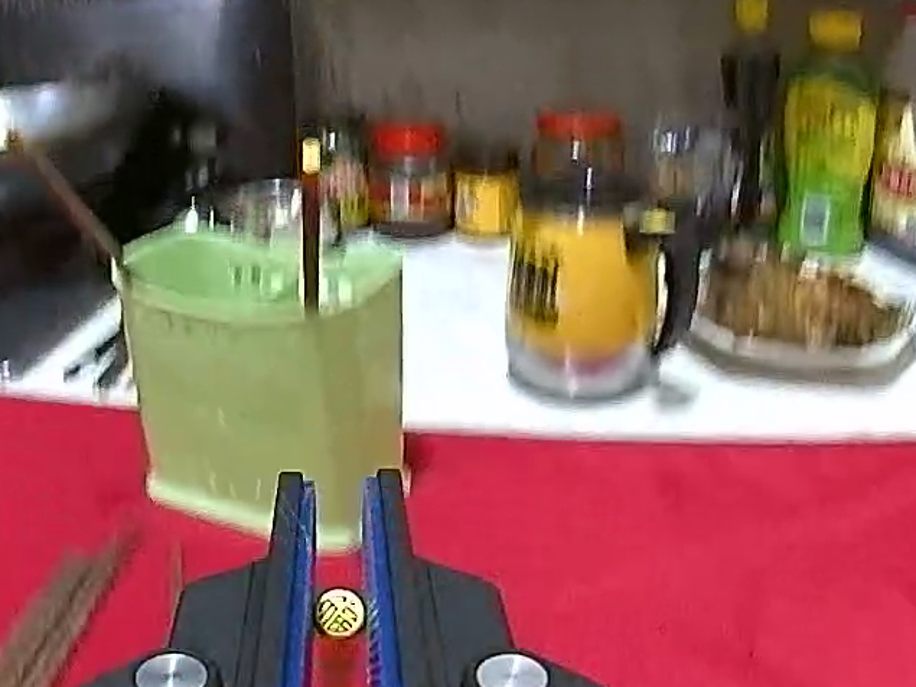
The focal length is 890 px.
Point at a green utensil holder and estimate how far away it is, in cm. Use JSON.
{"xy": [254, 388], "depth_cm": 42.5}
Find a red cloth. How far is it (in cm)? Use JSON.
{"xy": [671, 557], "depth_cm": 40.7}
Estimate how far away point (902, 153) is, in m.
0.727
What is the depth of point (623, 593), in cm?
38.7
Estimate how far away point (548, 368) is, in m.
0.563
